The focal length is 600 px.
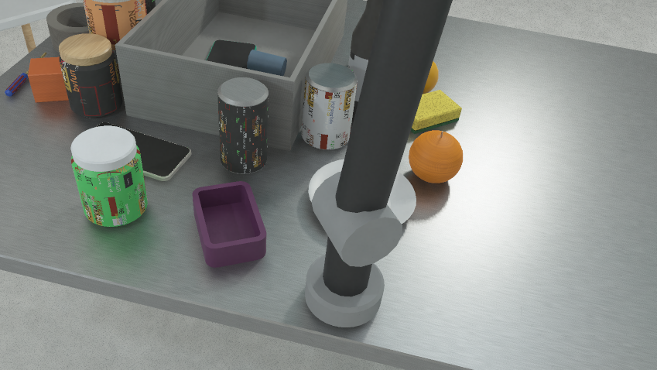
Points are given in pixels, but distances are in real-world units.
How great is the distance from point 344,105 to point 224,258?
0.284 m

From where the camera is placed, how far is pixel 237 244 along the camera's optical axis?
27.59 inches

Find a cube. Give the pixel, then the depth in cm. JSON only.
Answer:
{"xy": [46, 80], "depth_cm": 90.3}

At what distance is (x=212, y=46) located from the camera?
3.524 feet

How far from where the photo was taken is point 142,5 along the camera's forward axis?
0.898 meters

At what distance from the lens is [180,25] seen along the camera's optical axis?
102.5 cm

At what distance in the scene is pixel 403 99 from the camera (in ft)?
1.618

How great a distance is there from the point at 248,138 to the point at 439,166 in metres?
0.263

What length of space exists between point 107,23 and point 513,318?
0.690 metres

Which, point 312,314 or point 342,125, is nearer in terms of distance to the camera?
point 312,314

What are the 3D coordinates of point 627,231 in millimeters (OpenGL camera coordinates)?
(411, -64, -826)

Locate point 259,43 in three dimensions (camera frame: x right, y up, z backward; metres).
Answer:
(-0.128, 0.261, -1.113)

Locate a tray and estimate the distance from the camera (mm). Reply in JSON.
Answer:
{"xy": [229, 224], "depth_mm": 766}

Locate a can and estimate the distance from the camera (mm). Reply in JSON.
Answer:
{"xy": [328, 106], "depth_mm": 843}

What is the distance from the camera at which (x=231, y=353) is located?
1.427m

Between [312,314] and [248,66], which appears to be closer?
[312,314]

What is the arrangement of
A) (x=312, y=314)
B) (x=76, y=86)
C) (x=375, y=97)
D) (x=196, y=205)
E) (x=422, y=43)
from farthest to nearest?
1. (x=76, y=86)
2. (x=196, y=205)
3. (x=312, y=314)
4. (x=375, y=97)
5. (x=422, y=43)

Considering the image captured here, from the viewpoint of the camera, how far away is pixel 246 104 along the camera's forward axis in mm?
763

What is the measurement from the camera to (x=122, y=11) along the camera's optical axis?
2.859ft

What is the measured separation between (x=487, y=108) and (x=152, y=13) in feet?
1.852

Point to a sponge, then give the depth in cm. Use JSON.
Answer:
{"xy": [435, 111], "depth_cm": 95.6}
